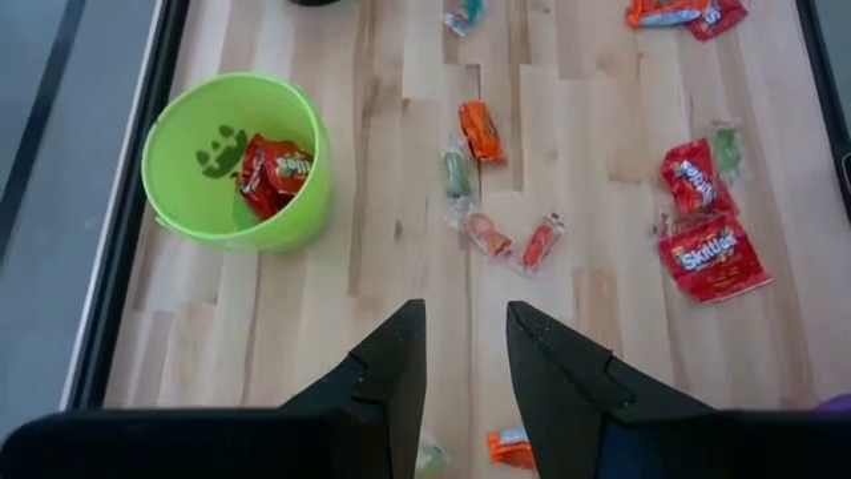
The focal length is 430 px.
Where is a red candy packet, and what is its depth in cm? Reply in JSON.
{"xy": [698, 190], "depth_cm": 42.0}
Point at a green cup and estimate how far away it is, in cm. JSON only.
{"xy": [243, 105], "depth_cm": 39.3}
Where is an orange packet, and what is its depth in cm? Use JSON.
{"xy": [476, 121], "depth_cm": 45.1}
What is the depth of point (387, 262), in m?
0.43
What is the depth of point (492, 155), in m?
0.44
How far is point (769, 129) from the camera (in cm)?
45.1
